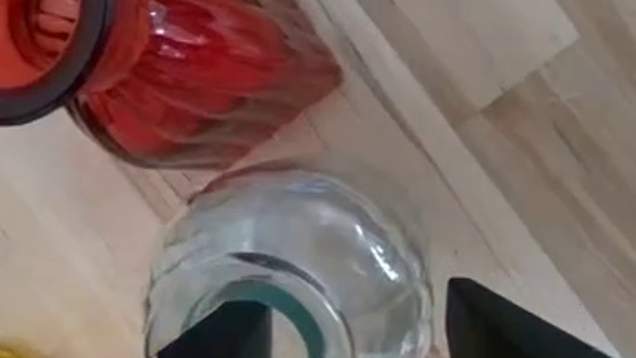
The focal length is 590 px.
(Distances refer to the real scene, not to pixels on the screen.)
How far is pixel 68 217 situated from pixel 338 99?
4.09 inches

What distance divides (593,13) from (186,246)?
0.437 ft

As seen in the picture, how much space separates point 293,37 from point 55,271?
12.6 centimetres

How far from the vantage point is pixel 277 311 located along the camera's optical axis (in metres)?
0.10

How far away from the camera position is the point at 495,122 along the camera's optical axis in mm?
178

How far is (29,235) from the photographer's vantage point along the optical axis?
8.19 inches

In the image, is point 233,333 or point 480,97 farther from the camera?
point 480,97

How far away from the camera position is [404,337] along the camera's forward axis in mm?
115

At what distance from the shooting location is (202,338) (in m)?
0.08

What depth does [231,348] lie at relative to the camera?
0.249 ft

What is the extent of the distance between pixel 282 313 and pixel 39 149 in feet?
0.46

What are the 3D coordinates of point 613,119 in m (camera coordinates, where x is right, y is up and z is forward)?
(0.085, 0.017, 0.173)

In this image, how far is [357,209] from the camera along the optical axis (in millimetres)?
116

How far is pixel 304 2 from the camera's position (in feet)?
0.60

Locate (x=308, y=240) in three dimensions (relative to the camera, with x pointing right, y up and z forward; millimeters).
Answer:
(-2, -11, 108)

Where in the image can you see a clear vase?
(291, 322)

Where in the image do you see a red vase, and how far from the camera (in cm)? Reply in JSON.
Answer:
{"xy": [104, 49], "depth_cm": 8.6}

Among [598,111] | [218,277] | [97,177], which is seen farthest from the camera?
[97,177]

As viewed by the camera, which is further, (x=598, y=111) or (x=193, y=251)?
(x=598, y=111)
